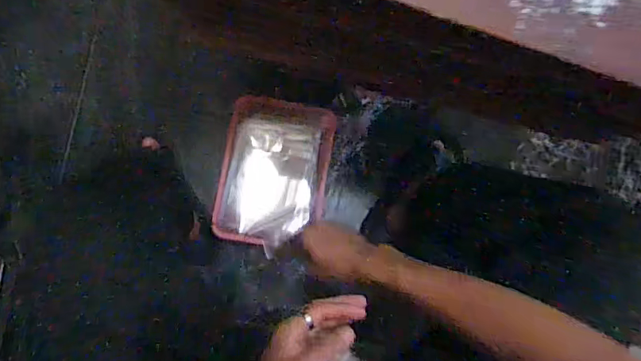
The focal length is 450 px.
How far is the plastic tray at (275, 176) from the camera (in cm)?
86.0
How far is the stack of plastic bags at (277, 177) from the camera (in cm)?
85.7
